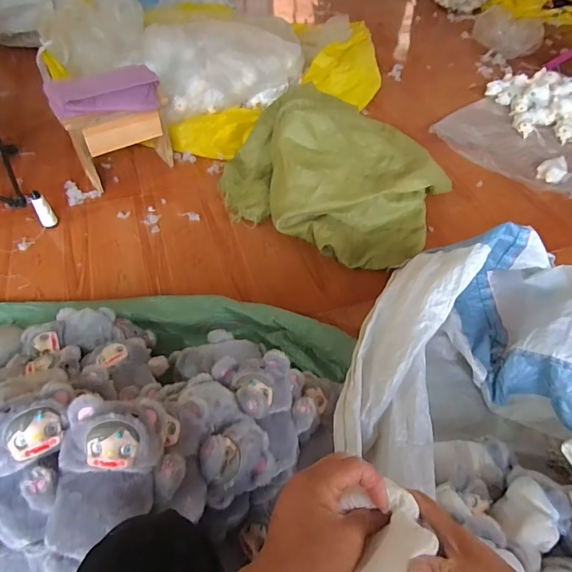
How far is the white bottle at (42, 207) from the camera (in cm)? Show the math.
Edges: (32, 191), (53, 228)
True size: about 11.7 cm
Size in pixels = sqrt((53 - 32)^2 + (228 - 191)^2) = 43 px
Focal length: about 420 px
Depth = focal length * true size / size in pixels = 420 * 11.7 / 43 = 114.3 cm
